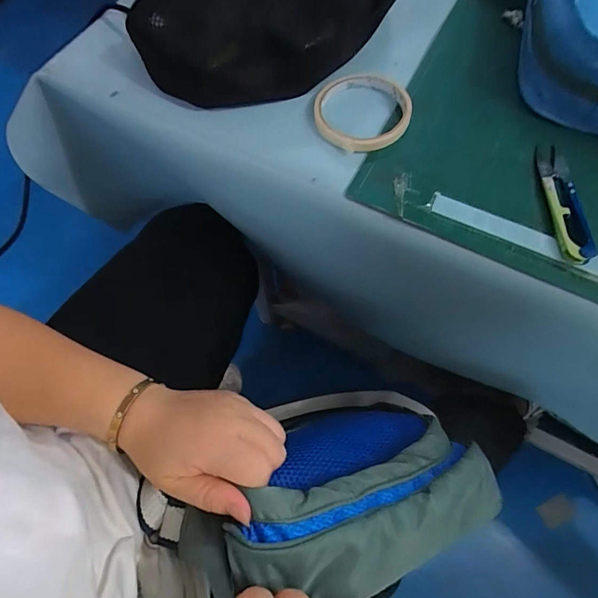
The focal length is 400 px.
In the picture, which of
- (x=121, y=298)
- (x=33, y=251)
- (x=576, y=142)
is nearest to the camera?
(x=576, y=142)

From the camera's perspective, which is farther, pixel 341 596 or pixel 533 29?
pixel 533 29

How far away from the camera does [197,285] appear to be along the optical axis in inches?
19.61

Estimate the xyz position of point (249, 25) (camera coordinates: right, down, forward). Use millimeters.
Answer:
(-41, -226, 329)

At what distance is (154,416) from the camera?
0.872ft

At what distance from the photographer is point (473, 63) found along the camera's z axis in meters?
0.403

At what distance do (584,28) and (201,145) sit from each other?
1.077 feet

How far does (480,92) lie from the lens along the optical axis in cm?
38.8

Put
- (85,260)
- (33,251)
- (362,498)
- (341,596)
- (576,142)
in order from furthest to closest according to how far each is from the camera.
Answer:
(85,260) > (33,251) > (576,142) > (362,498) > (341,596)

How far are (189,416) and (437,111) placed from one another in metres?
0.344

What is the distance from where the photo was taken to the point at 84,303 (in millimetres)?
475

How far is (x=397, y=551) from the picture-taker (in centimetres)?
24.5

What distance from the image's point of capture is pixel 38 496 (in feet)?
0.677

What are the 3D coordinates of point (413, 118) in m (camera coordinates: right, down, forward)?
(0.105, -0.166, 0.367)

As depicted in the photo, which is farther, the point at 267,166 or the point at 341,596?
the point at 267,166

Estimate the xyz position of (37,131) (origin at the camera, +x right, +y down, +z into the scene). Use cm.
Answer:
(-30.0, -19.2, 45.4)

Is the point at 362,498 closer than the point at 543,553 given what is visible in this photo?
Yes

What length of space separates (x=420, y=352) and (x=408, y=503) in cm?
29.7

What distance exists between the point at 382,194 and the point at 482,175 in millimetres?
92

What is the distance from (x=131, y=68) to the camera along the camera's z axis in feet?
1.242

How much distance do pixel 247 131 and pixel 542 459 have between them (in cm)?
97.2

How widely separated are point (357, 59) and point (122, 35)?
23.9cm

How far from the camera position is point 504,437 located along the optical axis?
2.300 feet
